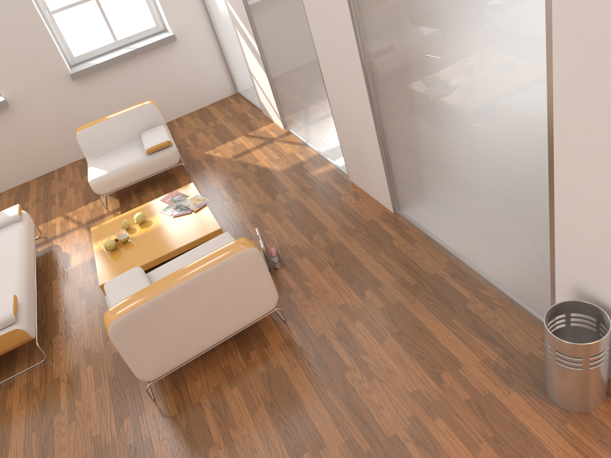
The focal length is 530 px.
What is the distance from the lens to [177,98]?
22.8 feet

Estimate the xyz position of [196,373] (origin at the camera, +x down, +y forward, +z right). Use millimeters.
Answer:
(860, 3157, -650)

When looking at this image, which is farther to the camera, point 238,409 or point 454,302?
point 454,302

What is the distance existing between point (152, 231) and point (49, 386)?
1441mm

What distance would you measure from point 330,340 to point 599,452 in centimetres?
142

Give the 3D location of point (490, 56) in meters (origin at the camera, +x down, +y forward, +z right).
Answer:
(-0.72, 2.20, 0.77)

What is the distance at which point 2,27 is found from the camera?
19.2 ft

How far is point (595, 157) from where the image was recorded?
6.24 ft

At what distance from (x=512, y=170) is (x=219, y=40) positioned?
17.4ft

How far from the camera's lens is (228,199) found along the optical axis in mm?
4809

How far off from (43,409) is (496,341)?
2.71 m

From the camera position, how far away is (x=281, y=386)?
2898mm

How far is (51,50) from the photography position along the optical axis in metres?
6.14

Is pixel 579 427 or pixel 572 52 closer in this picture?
pixel 572 52

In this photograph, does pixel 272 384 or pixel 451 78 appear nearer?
pixel 451 78

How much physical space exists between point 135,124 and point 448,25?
4.10m

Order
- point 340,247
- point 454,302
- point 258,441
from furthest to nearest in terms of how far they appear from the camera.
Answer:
point 340,247
point 454,302
point 258,441

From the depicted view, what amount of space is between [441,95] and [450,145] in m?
0.28

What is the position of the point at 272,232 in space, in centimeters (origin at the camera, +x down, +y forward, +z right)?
(3, 417, -26)

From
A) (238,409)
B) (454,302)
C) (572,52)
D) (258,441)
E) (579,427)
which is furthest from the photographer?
(454,302)

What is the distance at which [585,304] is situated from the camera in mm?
2244

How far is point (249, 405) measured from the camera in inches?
112

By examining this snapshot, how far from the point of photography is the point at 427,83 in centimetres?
274
